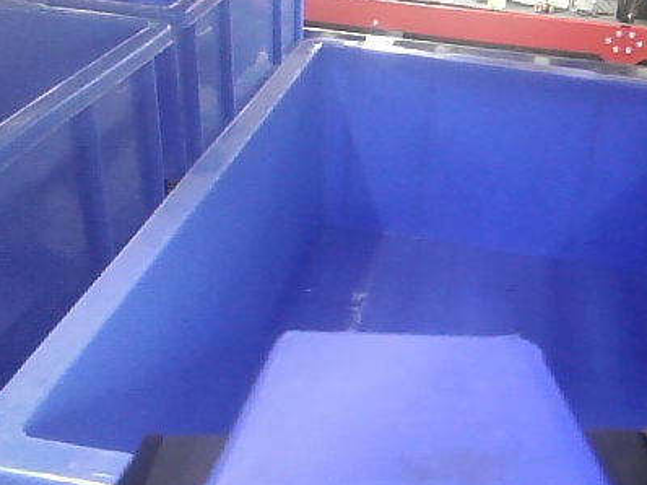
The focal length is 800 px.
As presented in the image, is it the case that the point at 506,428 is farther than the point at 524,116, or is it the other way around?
the point at 524,116

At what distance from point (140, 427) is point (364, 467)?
32.7 centimetres

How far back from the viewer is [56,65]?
72.7 centimetres

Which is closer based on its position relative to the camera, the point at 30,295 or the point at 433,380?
the point at 433,380

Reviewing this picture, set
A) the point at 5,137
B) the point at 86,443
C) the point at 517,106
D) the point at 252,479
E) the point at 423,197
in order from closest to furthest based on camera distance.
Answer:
the point at 252,479 < the point at 86,443 < the point at 5,137 < the point at 517,106 < the point at 423,197

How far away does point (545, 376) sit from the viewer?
0.10 m

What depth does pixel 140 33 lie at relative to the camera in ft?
2.15

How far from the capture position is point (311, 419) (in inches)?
3.42

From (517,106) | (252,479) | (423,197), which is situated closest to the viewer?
(252,479)

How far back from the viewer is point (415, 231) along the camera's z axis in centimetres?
69.4

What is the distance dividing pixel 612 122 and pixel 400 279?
0.677 ft

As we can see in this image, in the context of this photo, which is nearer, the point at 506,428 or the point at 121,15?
the point at 506,428

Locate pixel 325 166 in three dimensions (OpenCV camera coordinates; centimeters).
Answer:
(0.2, -6.4, 68.5)

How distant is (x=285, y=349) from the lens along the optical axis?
103 millimetres

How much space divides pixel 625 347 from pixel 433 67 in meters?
0.26

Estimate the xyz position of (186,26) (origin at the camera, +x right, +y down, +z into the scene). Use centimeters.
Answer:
(-11.5, -18.3, 70.6)

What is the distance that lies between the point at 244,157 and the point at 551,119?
267 millimetres

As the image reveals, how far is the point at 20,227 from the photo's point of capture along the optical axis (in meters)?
0.52

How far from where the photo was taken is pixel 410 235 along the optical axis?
697 millimetres

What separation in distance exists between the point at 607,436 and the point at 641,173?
571 millimetres

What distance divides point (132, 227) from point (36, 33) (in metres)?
0.19

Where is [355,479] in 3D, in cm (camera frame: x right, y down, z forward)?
(0.3, 2.2, 7.5)

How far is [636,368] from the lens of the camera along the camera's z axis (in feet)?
1.81
